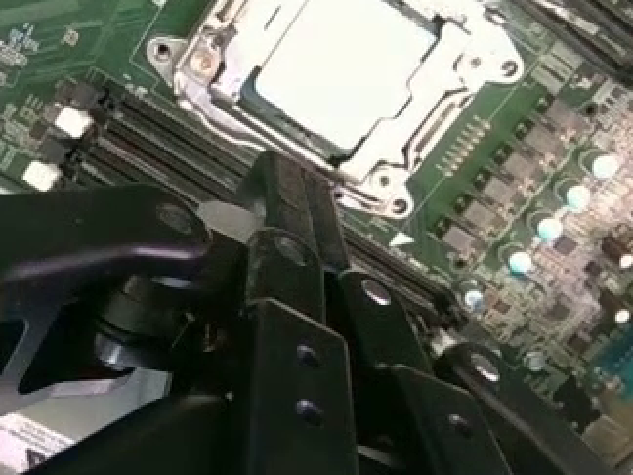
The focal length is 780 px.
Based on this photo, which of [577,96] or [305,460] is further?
[577,96]

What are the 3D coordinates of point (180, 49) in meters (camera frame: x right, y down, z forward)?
(-0.043, -0.059, 0.239)

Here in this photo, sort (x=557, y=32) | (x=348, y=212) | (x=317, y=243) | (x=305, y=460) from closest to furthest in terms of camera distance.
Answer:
(x=305, y=460) → (x=317, y=243) → (x=557, y=32) → (x=348, y=212)

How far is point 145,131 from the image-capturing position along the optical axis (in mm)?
248

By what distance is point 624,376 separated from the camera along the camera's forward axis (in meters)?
0.302

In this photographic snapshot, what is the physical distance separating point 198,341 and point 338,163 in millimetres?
151

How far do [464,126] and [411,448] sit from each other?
0.184 metres

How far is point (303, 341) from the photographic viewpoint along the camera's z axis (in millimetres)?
96

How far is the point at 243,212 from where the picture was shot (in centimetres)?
14.1

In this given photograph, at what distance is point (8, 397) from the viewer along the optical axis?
0.094 meters

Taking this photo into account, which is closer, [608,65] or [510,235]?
[608,65]

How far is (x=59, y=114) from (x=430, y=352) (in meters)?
0.151

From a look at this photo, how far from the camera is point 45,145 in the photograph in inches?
9.04

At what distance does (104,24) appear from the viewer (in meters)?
0.234

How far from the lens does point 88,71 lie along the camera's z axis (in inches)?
9.40

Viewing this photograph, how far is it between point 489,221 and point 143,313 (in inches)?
7.22

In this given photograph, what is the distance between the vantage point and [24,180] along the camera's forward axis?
251 mm

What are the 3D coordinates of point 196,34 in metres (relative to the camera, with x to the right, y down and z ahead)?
(-0.037, -0.062, 0.234)

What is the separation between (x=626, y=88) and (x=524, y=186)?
4.4 cm

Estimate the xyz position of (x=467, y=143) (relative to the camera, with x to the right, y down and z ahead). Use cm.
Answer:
(5.0, -3.1, 26.4)

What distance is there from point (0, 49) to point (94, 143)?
0.134 feet

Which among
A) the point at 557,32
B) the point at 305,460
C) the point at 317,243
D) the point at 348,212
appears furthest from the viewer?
the point at 348,212
